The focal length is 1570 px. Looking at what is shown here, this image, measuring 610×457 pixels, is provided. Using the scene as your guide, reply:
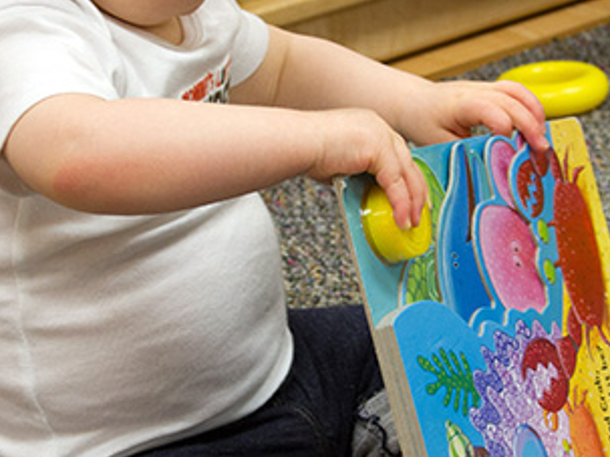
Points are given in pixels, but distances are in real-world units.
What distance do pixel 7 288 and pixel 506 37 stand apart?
33.3 inches

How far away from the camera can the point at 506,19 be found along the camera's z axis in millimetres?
1539

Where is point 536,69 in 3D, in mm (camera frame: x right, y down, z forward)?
(203, -139, 1360)

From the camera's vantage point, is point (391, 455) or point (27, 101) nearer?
point (27, 101)

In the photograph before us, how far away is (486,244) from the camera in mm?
753

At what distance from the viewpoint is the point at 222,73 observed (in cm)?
81

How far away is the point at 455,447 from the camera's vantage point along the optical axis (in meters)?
0.67

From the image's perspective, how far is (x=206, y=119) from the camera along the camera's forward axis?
65 cm

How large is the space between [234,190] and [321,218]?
1.70 ft

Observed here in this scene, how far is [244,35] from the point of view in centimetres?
82

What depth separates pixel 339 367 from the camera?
33.7 inches

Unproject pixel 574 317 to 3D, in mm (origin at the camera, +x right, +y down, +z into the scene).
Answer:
(139, 46, 802)

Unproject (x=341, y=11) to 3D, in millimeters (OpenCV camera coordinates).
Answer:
(33, -198, 1427)

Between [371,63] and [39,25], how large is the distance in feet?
0.72

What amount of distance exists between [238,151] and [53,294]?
0.15m

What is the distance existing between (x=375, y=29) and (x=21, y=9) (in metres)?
0.79

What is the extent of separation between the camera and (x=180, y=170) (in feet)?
2.11

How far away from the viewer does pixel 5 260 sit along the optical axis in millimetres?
749

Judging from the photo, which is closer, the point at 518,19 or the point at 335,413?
the point at 335,413

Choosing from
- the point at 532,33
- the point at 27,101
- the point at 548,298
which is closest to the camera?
the point at 27,101

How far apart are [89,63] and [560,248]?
0.88 ft

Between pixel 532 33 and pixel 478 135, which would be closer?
pixel 478 135

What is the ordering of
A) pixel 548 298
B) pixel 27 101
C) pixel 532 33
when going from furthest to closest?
pixel 532 33
pixel 548 298
pixel 27 101
